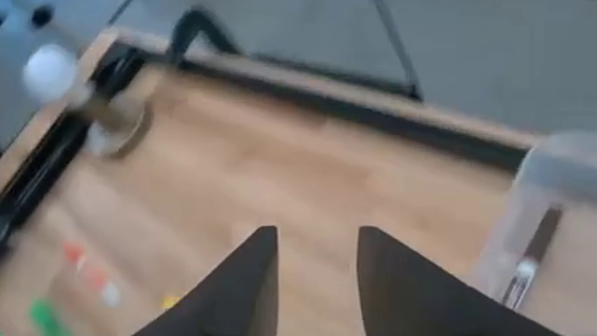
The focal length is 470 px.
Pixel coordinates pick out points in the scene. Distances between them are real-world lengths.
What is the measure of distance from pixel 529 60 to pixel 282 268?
1.27 meters

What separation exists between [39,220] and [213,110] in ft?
0.95

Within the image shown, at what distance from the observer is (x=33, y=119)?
29.92 inches

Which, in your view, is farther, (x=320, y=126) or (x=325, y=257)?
(x=320, y=126)

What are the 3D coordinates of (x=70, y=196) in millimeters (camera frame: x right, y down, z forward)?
(-310, 38, 620)

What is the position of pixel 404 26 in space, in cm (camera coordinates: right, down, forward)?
(37.4, -50.4, 169.3)

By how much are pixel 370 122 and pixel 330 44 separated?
1428mm

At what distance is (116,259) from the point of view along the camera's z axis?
20.60 inches

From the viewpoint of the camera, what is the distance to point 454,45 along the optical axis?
1553 millimetres

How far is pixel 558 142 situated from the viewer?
0.978 feet

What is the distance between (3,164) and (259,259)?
0.79 metres

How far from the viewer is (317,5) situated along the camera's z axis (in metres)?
1.97

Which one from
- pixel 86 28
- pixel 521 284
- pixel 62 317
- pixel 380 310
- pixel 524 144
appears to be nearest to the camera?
pixel 380 310

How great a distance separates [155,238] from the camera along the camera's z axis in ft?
1.69

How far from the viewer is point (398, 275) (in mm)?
81

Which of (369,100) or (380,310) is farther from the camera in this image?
(369,100)

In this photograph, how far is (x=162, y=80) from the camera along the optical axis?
0.66 meters

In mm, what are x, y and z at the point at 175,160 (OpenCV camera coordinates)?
(-150, -10, 563)

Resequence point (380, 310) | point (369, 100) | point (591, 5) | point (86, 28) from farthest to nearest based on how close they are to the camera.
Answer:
point (86, 28) > point (591, 5) > point (369, 100) > point (380, 310)

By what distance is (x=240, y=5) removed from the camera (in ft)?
7.27

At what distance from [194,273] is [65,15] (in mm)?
3198

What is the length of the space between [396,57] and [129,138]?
48.15 inches

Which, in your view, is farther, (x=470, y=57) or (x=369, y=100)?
(x=470, y=57)
